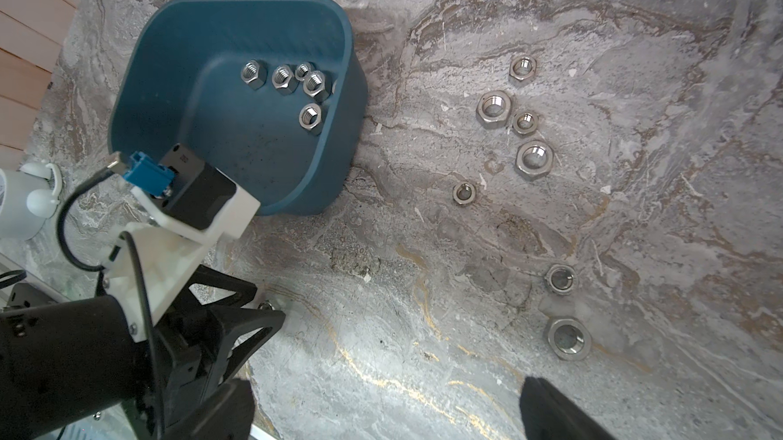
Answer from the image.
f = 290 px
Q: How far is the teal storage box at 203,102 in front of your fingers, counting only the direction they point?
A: Projected onto the approach axis, the distance from the fingertips to the teal storage box at 203,102 comes to 30.0 cm.
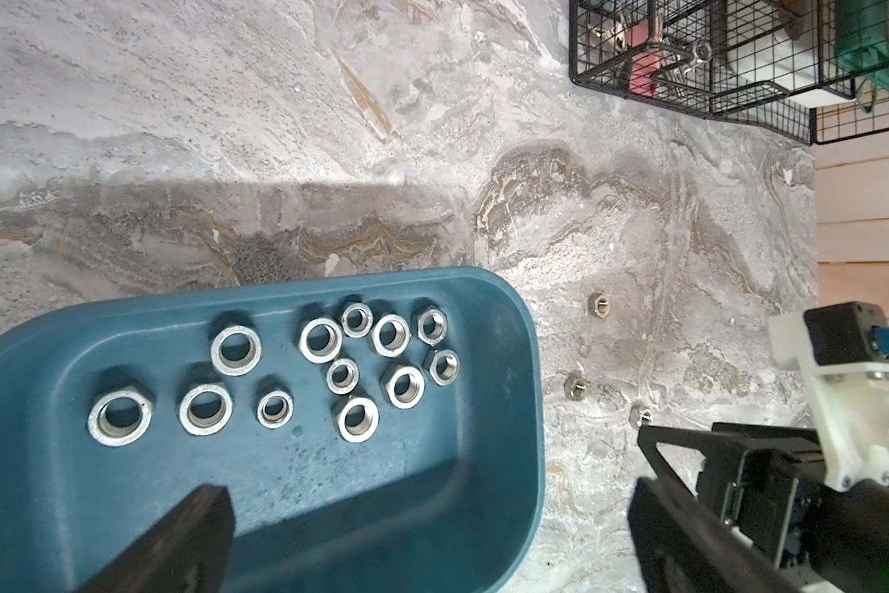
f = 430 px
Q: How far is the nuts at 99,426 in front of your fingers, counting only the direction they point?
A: Projected onto the approach axis, the distance from the fingertips to the nuts at 99,426 comes to 7.4 cm.
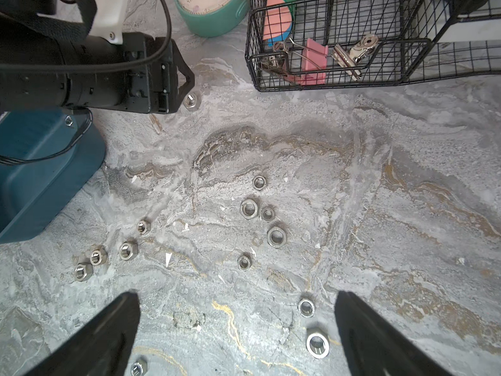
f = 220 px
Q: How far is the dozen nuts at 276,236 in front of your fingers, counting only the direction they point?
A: Projected onto the approach axis, the distance from the fingertips to the dozen nuts at 276,236 comes to 16.0 cm.
